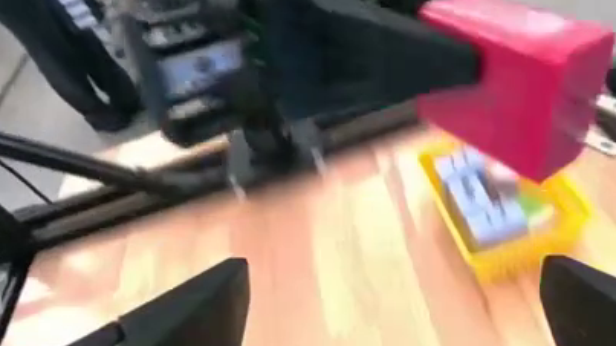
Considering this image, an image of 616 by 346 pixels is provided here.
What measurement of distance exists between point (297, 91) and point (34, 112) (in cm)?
333.3

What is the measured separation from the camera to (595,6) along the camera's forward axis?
2159 millimetres

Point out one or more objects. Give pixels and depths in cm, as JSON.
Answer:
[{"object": "red block", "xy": [517, 75], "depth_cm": 13.8}, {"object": "yellow tray", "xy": [502, 213], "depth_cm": 41.0}]

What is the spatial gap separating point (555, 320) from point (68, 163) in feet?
1.991

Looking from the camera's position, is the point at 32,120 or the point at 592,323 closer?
the point at 592,323

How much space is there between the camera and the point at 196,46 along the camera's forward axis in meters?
0.187

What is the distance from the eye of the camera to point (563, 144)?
139 millimetres

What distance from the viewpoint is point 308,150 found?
0.631m

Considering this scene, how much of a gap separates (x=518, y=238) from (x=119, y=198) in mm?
517

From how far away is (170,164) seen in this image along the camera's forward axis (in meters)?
0.698

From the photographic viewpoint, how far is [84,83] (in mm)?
2351

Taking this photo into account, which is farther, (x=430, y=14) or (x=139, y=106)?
(x=139, y=106)

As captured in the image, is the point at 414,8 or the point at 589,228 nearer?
the point at 414,8

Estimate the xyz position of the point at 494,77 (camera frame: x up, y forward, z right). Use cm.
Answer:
(2.9, 14.5, 5.6)

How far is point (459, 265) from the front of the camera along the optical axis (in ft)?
1.486

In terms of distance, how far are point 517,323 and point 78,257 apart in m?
0.531

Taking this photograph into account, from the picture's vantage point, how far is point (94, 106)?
244.9 cm

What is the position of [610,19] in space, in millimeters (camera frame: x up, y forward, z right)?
(670, 2054, 1317)
